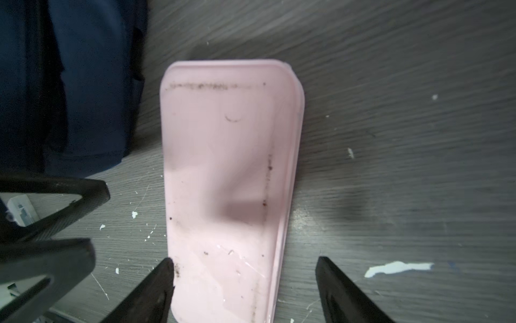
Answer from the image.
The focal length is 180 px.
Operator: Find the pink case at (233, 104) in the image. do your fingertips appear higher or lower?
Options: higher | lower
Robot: lower
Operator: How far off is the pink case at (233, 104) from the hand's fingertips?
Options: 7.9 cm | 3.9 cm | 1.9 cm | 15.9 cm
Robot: 7.9 cm
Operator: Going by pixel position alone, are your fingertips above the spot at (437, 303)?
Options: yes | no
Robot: yes
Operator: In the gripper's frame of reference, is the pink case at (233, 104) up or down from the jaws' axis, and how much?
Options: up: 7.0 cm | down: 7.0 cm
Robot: up: 7.0 cm
